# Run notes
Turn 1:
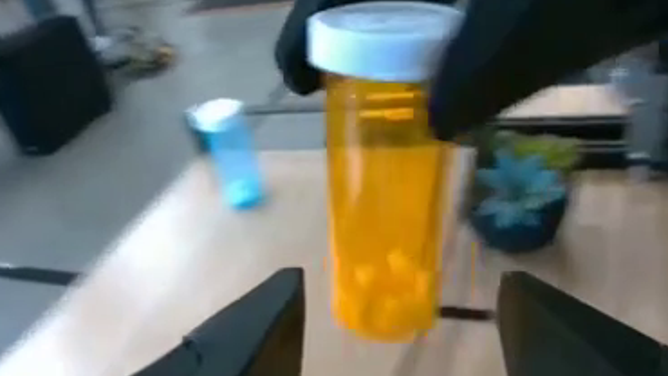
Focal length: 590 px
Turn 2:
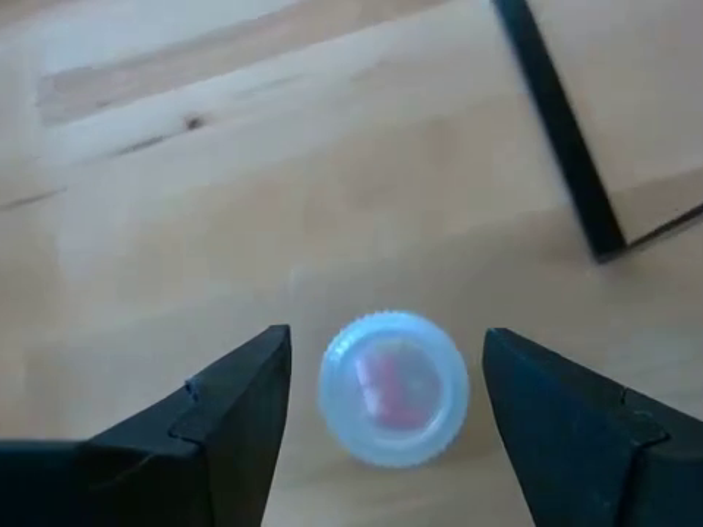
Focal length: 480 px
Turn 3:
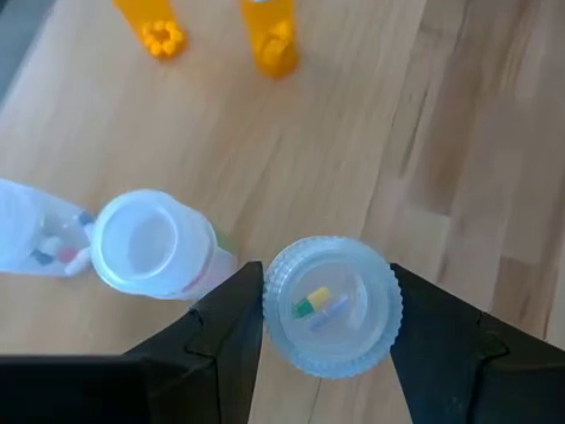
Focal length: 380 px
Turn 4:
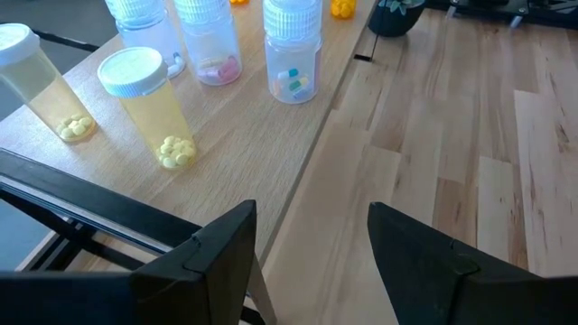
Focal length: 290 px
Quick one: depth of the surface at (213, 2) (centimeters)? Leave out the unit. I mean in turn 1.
499.9
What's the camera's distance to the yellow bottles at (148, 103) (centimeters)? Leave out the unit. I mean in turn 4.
12.6
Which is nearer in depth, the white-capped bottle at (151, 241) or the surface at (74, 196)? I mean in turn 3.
white-capped bottle at (151, 241)
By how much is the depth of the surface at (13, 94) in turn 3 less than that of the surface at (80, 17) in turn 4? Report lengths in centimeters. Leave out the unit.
208.6
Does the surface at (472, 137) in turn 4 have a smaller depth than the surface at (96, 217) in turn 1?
Yes
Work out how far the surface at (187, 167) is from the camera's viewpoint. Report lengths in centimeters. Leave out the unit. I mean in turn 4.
16.4
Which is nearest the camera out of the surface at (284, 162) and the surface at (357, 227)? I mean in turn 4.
surface at (284, 162)
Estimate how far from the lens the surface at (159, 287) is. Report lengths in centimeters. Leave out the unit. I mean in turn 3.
12.0
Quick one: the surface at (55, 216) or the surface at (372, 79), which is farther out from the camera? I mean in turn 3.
surface at (372, 79)
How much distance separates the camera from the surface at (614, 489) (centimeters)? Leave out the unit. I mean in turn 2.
6.4
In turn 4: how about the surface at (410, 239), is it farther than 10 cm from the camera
No
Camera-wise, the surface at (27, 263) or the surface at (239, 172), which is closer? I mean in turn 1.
surface at (239, 172)
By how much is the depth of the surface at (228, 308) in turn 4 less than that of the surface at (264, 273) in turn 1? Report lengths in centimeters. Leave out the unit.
23.1
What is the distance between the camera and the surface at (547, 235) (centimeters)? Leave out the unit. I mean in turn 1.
45.9
